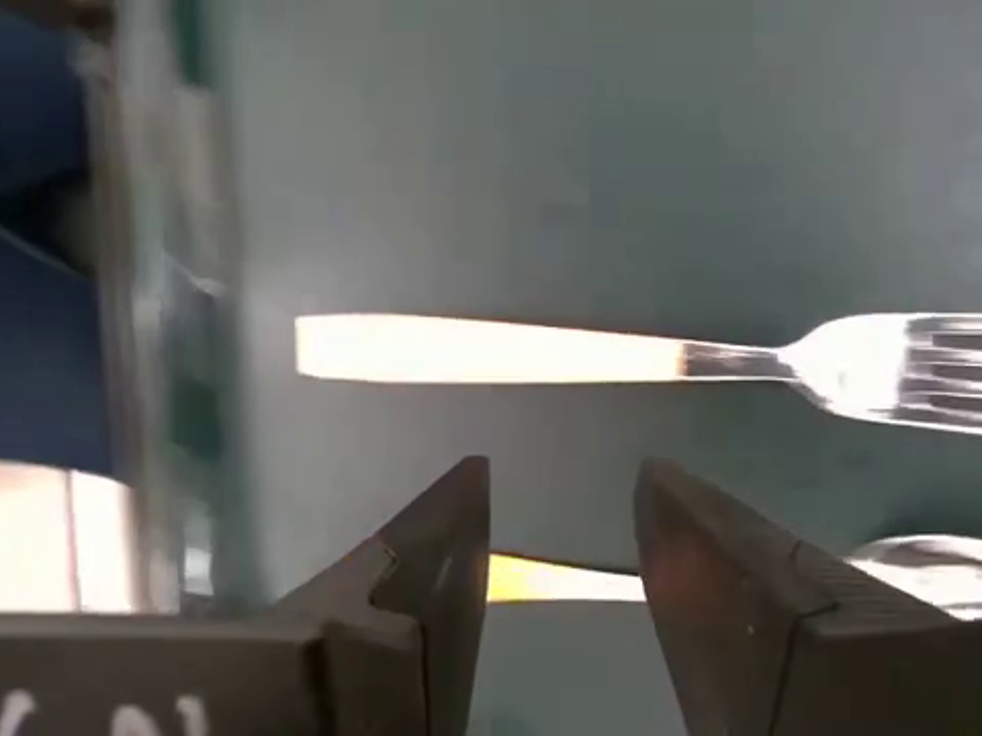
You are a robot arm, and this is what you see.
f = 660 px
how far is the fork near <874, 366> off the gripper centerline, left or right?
right: 7.3 centimetres
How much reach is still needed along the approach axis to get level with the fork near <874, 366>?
4.2 centimetres
